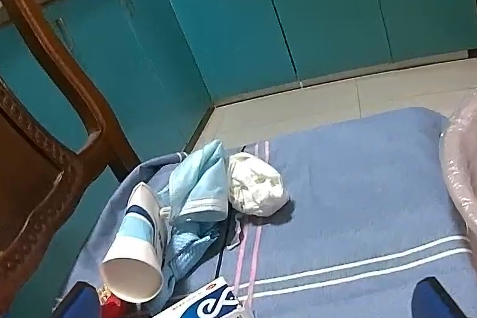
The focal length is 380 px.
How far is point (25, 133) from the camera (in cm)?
36.1
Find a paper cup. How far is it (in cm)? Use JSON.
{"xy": [133, 261], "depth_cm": 27.8}
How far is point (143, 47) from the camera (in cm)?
126.1
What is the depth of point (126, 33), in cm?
116.5
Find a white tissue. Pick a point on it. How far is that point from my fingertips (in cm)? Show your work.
Where the fingertips would meet: at (261, 280), depth ~ 12.9 cm
White tissue: at (258, 192), depth ~ 34.8 cm
Ahead = object depth - fingertip depth = 34.8 - 12.9 = 21.9 cm
Right of the fingertips ~ -0.1 cm
Down from the fingertips ~ -2.3 cm
Distance = sqrt(ahead**2 + right**2 + down**2) = sqrt(21.9**2 + (-0.1)**2 + (-2.3)**2) = 22.0 cm
